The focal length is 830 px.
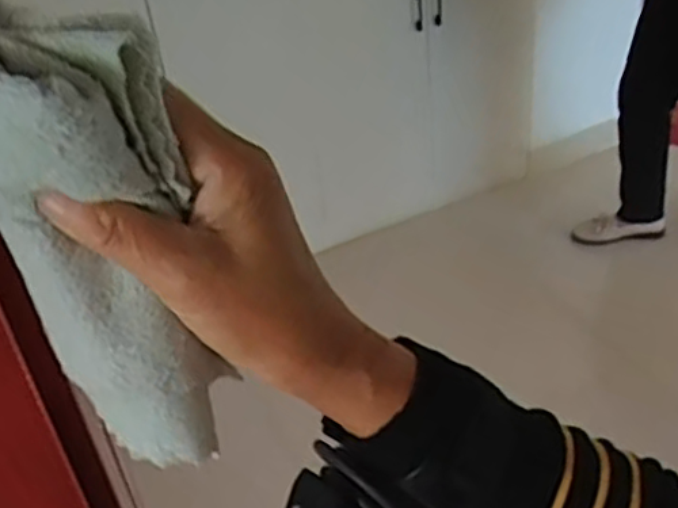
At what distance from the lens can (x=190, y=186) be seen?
289 millimetres

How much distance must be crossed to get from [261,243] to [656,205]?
8.391 ft

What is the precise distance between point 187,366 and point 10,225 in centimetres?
8.0

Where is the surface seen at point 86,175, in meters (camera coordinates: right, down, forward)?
(-0.078, -0.024, 0.253)

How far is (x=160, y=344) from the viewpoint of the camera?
29.2cm

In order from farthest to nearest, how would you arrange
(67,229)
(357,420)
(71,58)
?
(357,420) > (67,229) > (71,58)

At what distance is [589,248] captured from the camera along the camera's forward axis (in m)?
2.51

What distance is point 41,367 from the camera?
13.00 inches

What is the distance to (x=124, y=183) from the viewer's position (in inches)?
10.35

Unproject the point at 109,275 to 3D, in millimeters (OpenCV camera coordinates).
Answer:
(-81, 8, 290)

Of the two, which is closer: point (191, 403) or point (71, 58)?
point (71, 58)

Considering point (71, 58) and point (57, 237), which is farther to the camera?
point (57, 237)

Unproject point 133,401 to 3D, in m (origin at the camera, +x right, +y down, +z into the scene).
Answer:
(-0.073, 0.052, 0.294)

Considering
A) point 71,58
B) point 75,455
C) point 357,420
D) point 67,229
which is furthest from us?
point 75,455

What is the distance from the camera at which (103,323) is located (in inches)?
11.38

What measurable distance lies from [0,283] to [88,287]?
40 millimetres

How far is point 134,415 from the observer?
296 millimetres

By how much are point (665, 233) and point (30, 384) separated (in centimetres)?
250.1

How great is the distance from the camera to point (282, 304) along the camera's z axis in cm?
29.0

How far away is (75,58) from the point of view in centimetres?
24.9

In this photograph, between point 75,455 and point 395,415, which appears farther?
point 75,455

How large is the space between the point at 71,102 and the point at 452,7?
249.1 centimetres

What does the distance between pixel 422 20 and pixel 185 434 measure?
7.886 ft
